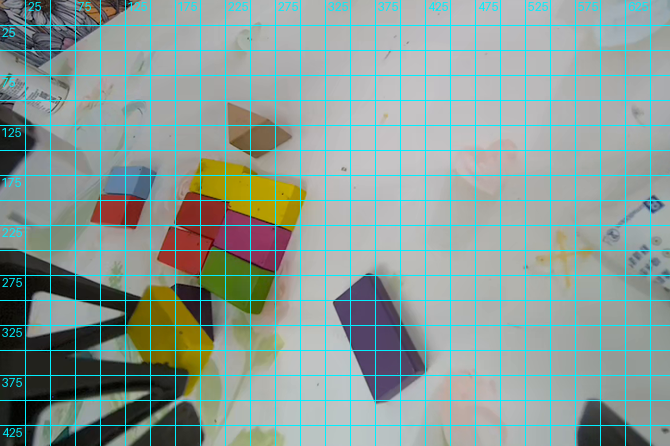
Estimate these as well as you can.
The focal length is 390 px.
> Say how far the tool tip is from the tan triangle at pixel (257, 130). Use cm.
The fingertips are 25.3 centimeters from the tan triangle at pixel (257, 130).
